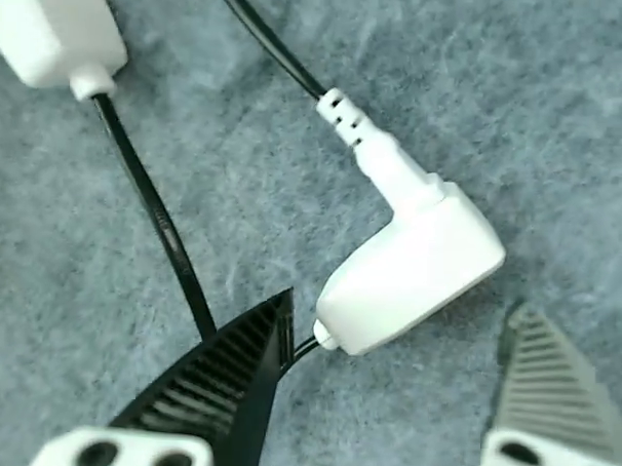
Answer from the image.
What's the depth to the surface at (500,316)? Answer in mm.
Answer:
Around 136 millimetres.
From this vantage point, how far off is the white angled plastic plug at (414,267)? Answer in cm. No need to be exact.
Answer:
Looks like 11 centimetres.
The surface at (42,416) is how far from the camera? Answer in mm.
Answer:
Approximately 185 millimetres.
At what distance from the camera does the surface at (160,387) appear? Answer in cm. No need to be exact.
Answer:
Depth: 9 centimetres.
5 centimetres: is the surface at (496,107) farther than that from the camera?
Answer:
yes
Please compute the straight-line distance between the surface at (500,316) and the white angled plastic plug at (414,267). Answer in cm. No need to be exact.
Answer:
About 4 centimetres, straight-line.
